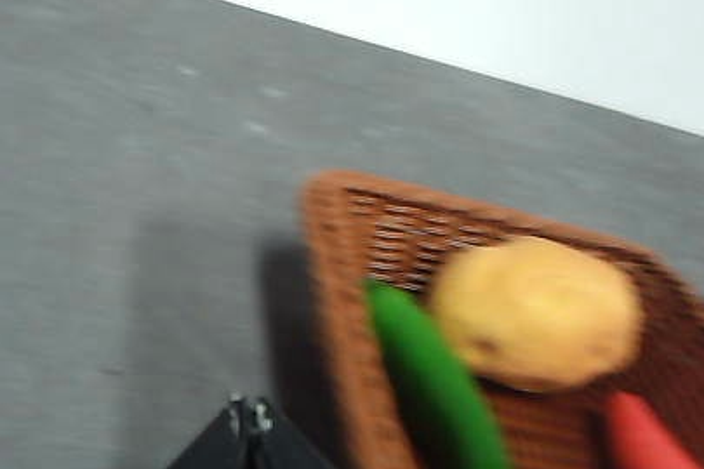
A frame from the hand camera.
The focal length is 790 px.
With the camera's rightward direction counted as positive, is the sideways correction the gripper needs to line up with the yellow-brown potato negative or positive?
positive

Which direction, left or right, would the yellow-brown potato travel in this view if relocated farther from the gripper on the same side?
right

